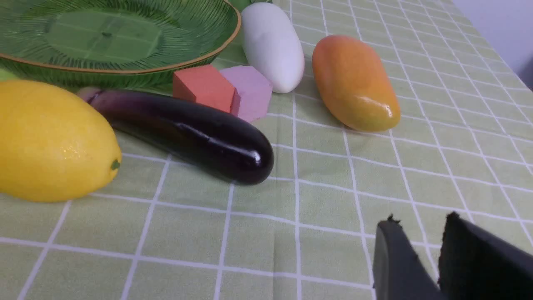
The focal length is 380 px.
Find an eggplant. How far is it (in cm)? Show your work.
Location: (183, 133)
Edges: (107, 90), (272, 167)
Size in the image = sqrt((272 - 107)**2 + (167 - 90)**2) = 182 px
Real size ~ 12.9 cm
Distance = focal length * real size / size in the image = 380 * 12.9 / 182 = 26.9 cm
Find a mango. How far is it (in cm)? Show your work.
Location: (353, 83)
Edges: (321, 98), (385, 71)
Size in the image = sqrt((385 - 321)**2 + (98 - 71)**2) = 69 px
Real size ~ 6.2 cm
Distance = focal length * real size / size in the image = 380 * 6.2 / 69 = 34.1 cm
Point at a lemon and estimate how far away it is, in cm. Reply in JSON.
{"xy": [50, 141], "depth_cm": 19.0}
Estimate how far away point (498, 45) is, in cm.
84.3
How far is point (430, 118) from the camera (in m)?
0.394
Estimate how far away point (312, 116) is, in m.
0.351
